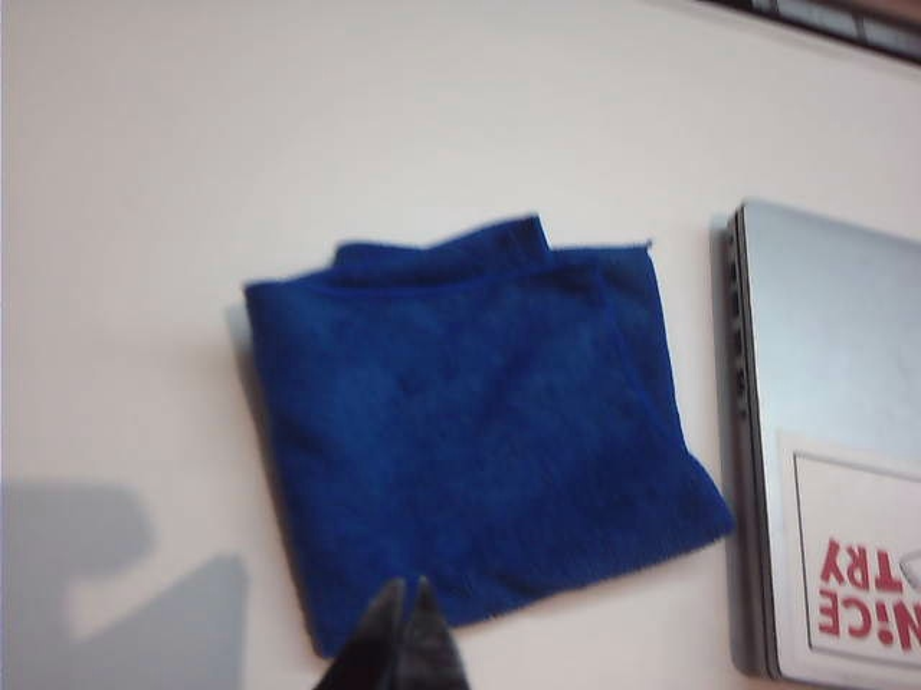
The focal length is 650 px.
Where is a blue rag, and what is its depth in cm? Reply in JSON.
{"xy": [468, 388], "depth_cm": 26.4}
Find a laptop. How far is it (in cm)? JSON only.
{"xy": [823, 291], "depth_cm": 32.4}
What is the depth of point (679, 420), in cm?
29.3
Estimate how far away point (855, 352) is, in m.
0.309
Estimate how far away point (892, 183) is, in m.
0.417
